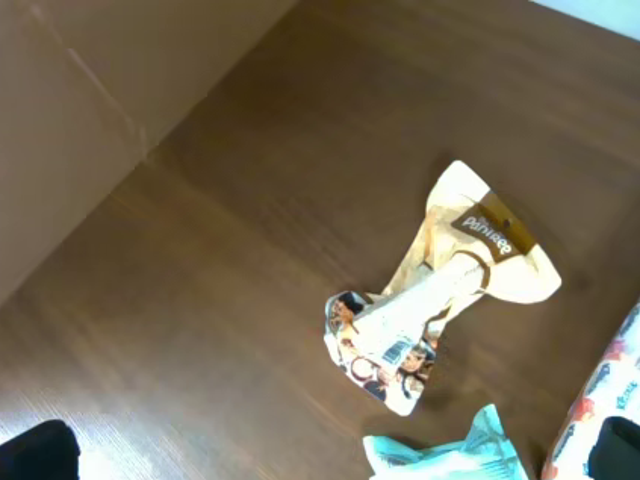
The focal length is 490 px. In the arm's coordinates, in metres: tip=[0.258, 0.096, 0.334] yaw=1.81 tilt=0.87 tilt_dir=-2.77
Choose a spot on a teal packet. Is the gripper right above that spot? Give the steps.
Teal packet: at (424, 479)
Spot straight below the gripper: (413, 476)
Offset right in the picture ≈ 0.008 m
Offset up in the picture ≈ -0.002 m
Picture right, in the arm's axes = (cos(yaw), sin(yaw)) = (cos(1.81), sin(1.81)) = (-0.237, 0.972)
Picture up, in the arm's axes = (-sin(yaw), cos(yaw)) = (-0.972, -0.237)
Move = offset right * picture right + offset up * picture up = 0.008 * (-0.237, 0.972) + (-0.002) * (-0.972, -0.237) = (0.000, 0.008) m
Target = tip + move = (0.258, 0.096) + (0.000, 0.008) = (0.258, 0.104) m
Length of the move = sqrt(0.000^2 + 0.008^2) = 0.008 m
Lined up (within 0.02 m)? 0.008 < 0.02, so yes
